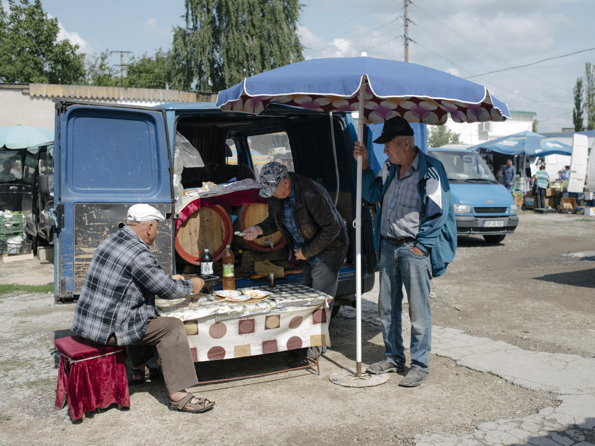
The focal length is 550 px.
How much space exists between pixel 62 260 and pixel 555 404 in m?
3.73

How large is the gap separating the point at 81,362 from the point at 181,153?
2160mm

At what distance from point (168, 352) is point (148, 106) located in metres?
2.06

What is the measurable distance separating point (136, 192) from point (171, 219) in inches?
13.9

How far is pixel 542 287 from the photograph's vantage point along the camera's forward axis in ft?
25.4

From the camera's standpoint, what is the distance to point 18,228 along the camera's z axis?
10945 mm

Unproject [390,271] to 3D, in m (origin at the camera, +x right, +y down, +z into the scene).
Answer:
(0.76, 0.39, 4.46)

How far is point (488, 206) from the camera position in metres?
11.6

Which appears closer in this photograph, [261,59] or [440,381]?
[440,381]

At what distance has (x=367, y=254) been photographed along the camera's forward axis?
17.6 feet

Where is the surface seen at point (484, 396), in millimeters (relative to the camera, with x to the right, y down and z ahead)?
(1372, 1272, 4023)

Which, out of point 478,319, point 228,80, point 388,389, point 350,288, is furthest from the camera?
point 228,80

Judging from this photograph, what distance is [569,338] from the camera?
537 cm

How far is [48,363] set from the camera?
15.8ft

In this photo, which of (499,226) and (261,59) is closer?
(499,226)

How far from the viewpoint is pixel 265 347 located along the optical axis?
433cm

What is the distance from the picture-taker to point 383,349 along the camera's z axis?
5.21 m

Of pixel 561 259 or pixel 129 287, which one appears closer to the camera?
pixel 129 287

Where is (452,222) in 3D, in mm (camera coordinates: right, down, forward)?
(1212, -7, 4293)

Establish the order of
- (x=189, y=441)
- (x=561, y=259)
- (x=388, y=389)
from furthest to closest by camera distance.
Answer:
(x=561, y=259), (x=388, y=389), (x=189, y=441)

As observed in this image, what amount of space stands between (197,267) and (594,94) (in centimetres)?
5925

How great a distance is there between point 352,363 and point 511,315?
2.47 m

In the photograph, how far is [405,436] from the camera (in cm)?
342
